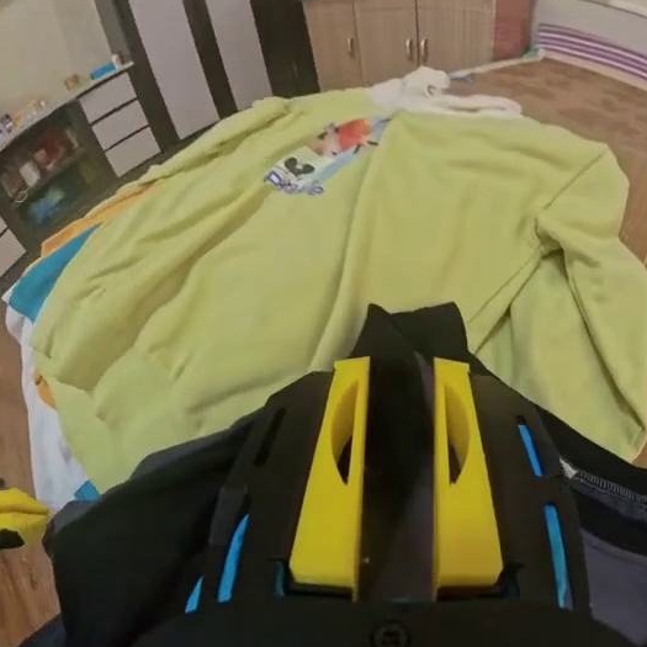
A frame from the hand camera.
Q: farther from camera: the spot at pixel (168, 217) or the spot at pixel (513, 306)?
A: The spot at pixel (168, 217).
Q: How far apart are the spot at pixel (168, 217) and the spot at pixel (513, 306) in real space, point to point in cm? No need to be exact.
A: 43 cm.
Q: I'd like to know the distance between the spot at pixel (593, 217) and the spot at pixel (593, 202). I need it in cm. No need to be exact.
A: 2 cm.
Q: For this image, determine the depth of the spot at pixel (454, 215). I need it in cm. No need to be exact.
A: 29 cm.
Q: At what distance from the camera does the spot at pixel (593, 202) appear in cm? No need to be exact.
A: 28 cm.
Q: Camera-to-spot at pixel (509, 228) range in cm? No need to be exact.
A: 28 cm.
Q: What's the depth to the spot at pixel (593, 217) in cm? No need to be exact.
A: 27 cm.
